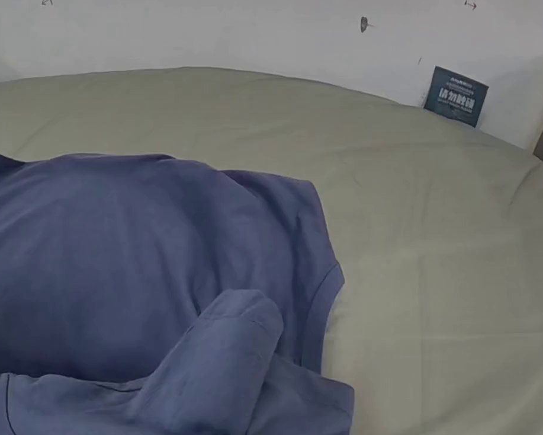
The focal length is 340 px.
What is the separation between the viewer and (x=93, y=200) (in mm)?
353

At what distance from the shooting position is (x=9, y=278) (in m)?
0.27

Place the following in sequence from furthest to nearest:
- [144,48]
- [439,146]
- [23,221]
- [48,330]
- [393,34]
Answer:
1. [144,48]
2. [393,34]
3. [439,146]
4. [23,221]
5. [48,330]

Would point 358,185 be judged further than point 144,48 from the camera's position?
No

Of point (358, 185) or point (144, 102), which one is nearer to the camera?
point (358, 185)

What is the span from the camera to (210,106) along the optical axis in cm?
65.0

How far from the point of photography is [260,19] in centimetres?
86.3

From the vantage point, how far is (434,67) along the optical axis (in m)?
0.86

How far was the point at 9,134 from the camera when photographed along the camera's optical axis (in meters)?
0.55

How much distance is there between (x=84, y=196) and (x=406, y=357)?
0.39 m

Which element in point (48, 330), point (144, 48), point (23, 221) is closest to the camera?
point (48, 330)

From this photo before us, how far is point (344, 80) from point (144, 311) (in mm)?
885

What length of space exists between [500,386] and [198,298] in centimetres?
30.4

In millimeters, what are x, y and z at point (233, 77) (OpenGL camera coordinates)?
(-89, 368, -839)

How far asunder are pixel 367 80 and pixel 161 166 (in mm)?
759

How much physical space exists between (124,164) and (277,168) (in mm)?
206

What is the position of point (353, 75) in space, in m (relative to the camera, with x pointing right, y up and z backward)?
(0.238, 0.417, -0.924)

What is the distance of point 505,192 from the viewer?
1.743ft

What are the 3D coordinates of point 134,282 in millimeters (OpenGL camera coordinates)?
(-123, -55, -280)

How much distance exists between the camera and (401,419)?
226 mm

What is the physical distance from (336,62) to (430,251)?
716 millimetres

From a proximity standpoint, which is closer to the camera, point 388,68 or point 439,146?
point 439,146

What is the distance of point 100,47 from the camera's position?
93.5 centimetres
